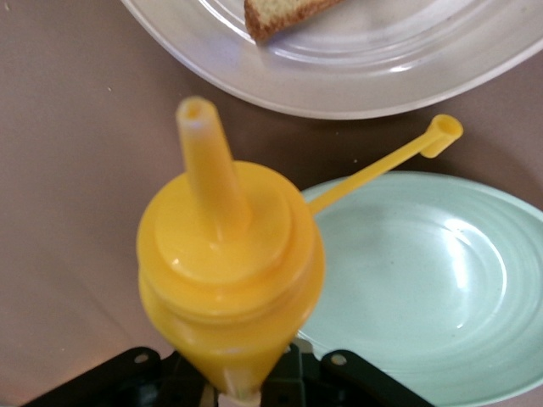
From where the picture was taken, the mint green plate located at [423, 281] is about 0.201 meters away.
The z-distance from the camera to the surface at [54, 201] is 0.240 meters.
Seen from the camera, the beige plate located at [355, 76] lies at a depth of 0.138 meters.
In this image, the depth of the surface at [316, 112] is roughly 0.138 meters.
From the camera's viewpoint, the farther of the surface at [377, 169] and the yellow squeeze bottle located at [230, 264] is the surface at [377, 169].
